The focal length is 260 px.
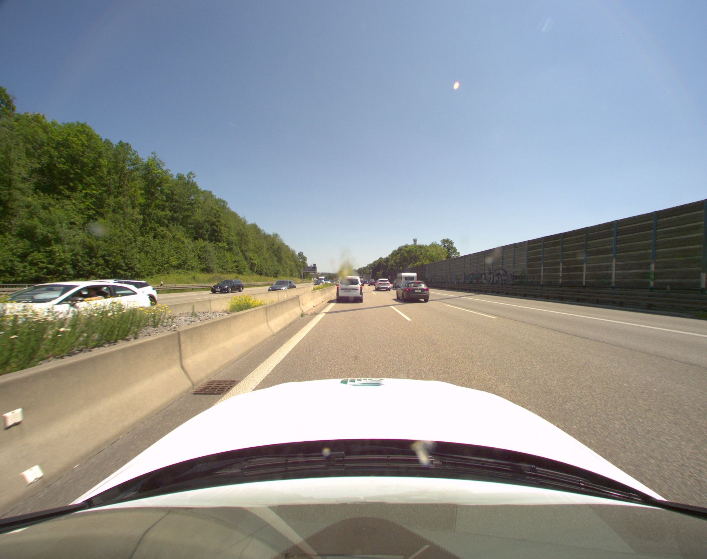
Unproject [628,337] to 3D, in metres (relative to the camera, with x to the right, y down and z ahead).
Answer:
(6.95, 1.50, 6.80)

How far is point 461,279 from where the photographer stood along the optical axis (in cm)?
3868

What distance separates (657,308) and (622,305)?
5.11 ft

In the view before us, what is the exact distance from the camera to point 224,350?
4.77m

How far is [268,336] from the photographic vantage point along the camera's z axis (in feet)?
22.3

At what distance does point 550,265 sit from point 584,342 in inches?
708

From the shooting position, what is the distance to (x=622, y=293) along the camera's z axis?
14009mm

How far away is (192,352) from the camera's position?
4.00m

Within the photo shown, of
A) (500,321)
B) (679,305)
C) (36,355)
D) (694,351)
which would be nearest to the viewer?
(36,355)

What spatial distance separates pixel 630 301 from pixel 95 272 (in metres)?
45.2

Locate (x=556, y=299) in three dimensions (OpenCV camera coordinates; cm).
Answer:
(1400, 147, 1875)

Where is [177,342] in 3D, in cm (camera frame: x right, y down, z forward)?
(-251, 88, 367)

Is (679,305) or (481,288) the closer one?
(679,305)

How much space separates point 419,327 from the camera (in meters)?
8.26

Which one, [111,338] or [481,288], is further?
[481,288]

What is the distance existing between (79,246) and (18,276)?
4962 millimetres

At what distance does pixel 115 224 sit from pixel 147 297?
36.5m

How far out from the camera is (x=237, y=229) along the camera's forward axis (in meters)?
74.2

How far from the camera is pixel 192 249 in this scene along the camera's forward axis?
156ft

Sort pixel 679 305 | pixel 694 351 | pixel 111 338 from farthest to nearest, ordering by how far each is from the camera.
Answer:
pixel 679 305 > pixel 694 351 > pixel 111 338

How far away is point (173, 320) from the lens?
5787 mm

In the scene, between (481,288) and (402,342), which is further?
(481,288)

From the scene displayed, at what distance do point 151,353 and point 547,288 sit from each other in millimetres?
23135
